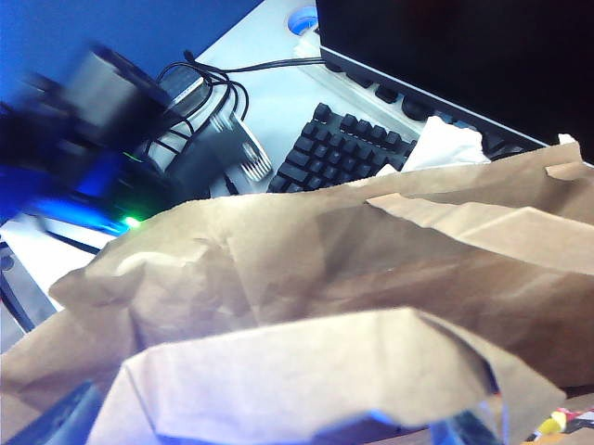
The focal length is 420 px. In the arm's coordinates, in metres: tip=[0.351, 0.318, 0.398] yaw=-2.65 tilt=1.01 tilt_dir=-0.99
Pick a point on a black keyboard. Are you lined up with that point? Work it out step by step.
Black keyboard: pixel (339, 148)
Going straight down, the gripper lands at: (262, 385)
Gap right in the picture: about 0.002 m
Gap up in the picture: about 0.293 m
Picture right, in the arm's axes = (cos(yaw), sin(yaw)) = (cos(-2.65), sin(-2.65)) = (-0.882, -0.472)
Picture up, in the arm's axes = (-sin(yaw), cos(yaw)) = (0.472, -0.882)
Move = gap right * picture right + gap up * picture up = 0.002 * (-0.882, -0.472) + 0.293 * (0.472, -0.882) = (0.137, -0.259) m
Target = tip + move = (0.351, 0.318) + (0.137, -0.259) = (0.488, 0.059) m
Distance to move = sqrt(0.137^2 + (-0.259)^2) = 0.293 m
Lined up (within 0.02 m)? 0.293 >= 0.02, so no
